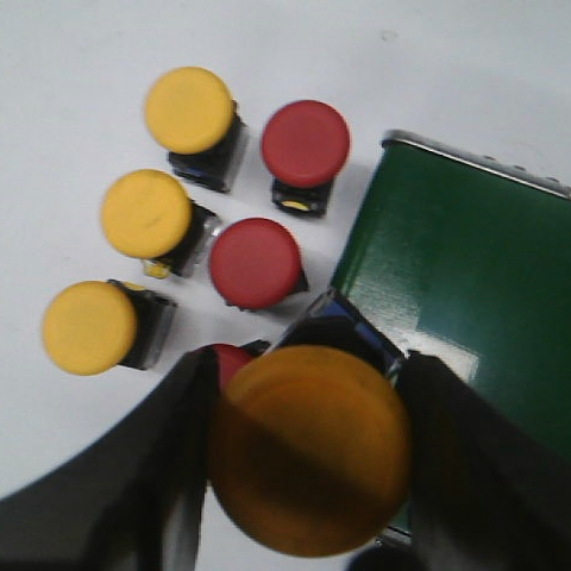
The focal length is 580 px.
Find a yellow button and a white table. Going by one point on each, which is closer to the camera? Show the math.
Yellow button: at (308, 446), depth ~ 10.5 cm
White table: at (46, 119), depth ~ 32.8 cm
Comparison: 10.5 < 32.8
Answer: yellow button
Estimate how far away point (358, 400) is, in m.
0.105
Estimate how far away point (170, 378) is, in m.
0.108
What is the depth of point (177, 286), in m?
0.316
